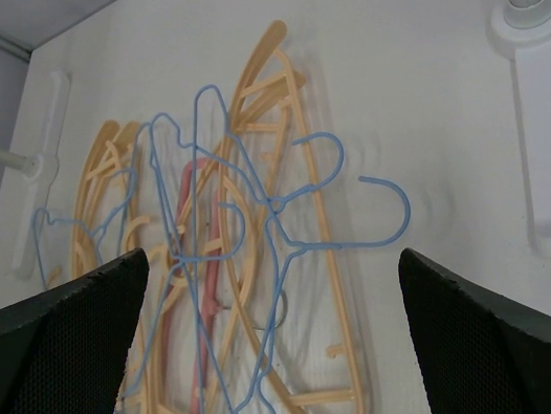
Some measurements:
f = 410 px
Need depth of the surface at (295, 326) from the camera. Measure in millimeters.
around 375 millimeters
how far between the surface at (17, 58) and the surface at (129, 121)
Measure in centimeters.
around 51.4 centimeters
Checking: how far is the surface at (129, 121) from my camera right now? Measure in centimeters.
around 60.6 centimeters
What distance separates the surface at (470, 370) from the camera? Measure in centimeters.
around 9.4 centimeters
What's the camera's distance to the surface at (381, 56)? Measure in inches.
around 15.6 inches
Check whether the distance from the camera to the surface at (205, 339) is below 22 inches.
yes
